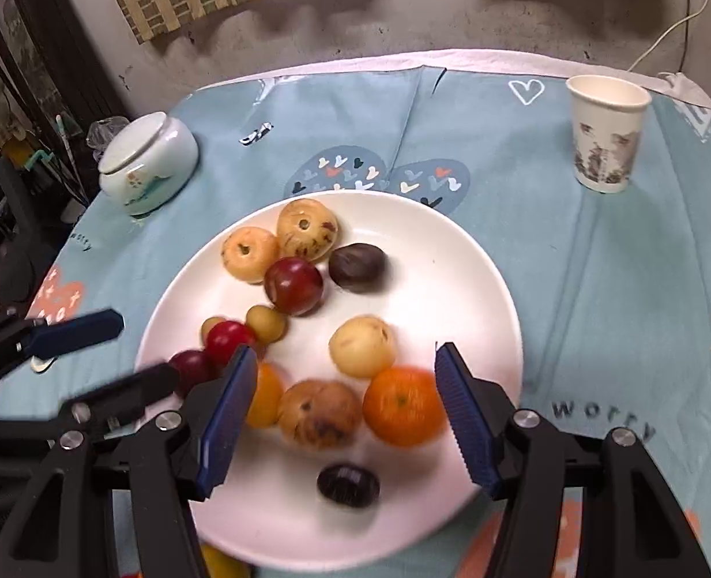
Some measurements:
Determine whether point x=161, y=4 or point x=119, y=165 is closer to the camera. Point x=119, y=165
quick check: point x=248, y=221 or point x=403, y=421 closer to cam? Point x=403, y=421
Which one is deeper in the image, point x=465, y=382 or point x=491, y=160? Point x=491, y=160
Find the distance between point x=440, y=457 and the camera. 17.0 cm
